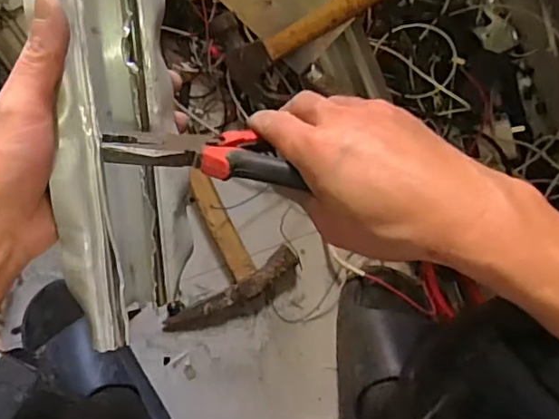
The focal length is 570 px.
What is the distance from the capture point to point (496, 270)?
304 mm

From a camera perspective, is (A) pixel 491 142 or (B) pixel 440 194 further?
(A) pixel 491 142

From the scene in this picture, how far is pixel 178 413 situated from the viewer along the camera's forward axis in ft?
2.36

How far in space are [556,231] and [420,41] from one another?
0.49 meters

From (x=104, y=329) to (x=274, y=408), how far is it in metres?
0.43

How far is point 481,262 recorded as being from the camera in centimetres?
30.5

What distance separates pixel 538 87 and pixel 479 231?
1.842 feet

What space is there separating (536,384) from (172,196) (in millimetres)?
227

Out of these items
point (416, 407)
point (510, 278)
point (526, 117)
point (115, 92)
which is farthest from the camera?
point (526, 117)

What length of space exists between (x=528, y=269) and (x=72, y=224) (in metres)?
0.24

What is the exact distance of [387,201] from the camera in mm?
318

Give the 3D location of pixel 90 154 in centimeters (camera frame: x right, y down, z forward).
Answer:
(-10.9, -3.1, 31.4)

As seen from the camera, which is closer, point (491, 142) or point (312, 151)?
point (312, 151)

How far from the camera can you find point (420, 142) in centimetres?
33.3

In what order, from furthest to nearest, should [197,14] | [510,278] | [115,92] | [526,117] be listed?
1. [526,117]
2. [197,14]
3. [115,92]
4. [510,278]

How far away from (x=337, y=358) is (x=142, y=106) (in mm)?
497

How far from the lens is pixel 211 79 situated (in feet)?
2.34

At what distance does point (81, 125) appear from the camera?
30.7 centimetres

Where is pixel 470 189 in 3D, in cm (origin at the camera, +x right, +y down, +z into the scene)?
(9.4, -1.2, 31.3)

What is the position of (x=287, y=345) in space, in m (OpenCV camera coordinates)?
(0.004, 0.165, 0.748)

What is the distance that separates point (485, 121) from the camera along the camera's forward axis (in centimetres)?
74.8

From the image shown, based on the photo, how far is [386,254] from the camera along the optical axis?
326mm

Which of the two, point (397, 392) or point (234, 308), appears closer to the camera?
point (397, 392)
